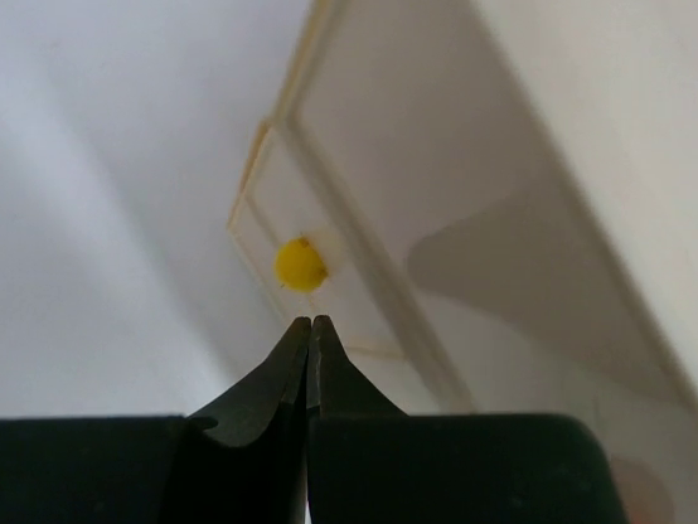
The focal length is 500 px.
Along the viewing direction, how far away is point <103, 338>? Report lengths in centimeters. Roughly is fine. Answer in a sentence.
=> Its depth is about 25cm.
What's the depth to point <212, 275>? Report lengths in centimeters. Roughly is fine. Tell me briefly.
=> Roughly 28cm.
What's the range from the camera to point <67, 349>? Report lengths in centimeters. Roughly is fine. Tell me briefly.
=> Roughly 25cm from the viewpoint.
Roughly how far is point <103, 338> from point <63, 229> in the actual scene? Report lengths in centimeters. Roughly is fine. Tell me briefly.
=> Straight line: 6cm.
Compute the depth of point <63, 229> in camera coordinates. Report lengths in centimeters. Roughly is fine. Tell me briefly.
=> Estimated at 25cm.
